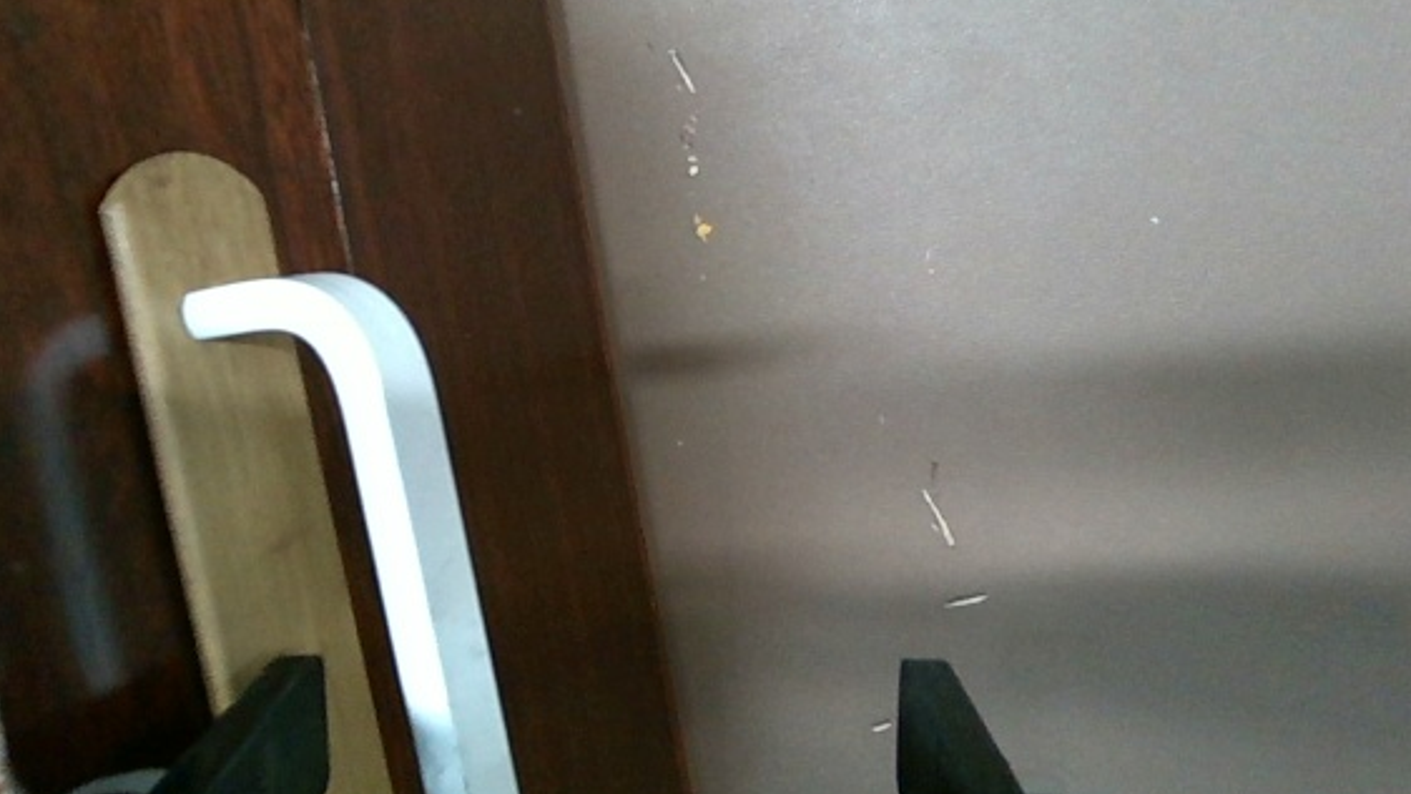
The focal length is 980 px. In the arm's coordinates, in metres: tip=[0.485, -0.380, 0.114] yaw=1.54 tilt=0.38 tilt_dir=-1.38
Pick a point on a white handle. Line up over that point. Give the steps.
White handle: pixel (405, 531)
Spot straight below the gripper: (795, 463)
Gap right in the image ≈ -0.015 m
Gap up in the image ≈ 0.038 m, ignoring height (the point only appears below the landing spot because of the viewpoint)
Image right, in the arm's axes = (cos(yaw), sin(yaw)) = (cos(1.54), sin(1.54)) = (0.031, 1.000)
Image up, in the arm's axes = (-sin(yaw), cos(yaw)) = (-1.000, 0.031)
Move = gap right · image right + gap up · image up = -0.015 · (0.031, 1.000) + 0.038 · (-1.000, 0.031) = (-0.038, -0.014) m
Goal = tip + move = (0.485, -0.380) + (-0.038, -0.014) = (0.447, -0.394) m
Length of the move = √((-0.038)² + (-0.014)²) = 0.040 m
Lined up before moving (within 0.02 m)? 0.040 ≥ 0.02, so no
